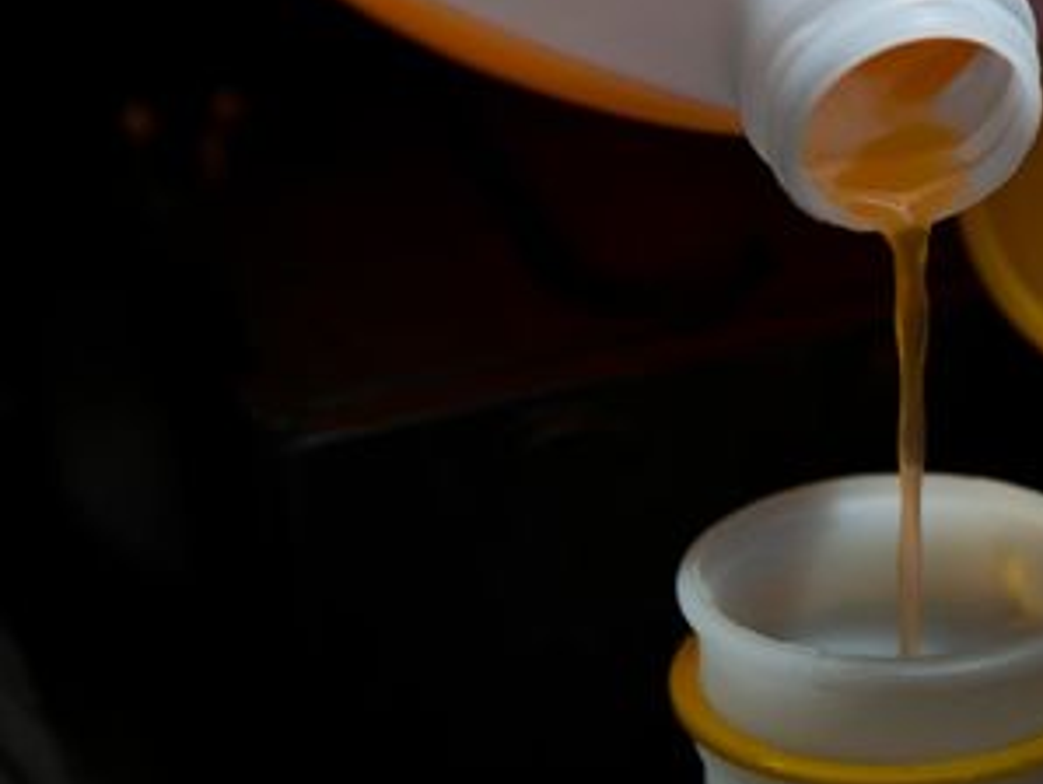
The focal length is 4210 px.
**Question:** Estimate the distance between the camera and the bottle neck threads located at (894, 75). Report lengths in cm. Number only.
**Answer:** 56.1

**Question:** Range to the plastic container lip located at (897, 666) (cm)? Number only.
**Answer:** 54.1

